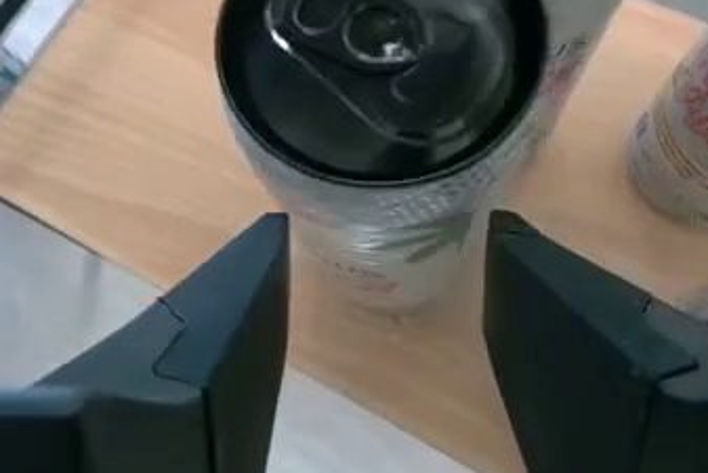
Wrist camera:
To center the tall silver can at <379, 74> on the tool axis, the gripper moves 0 inches to the left and 1 inch up.
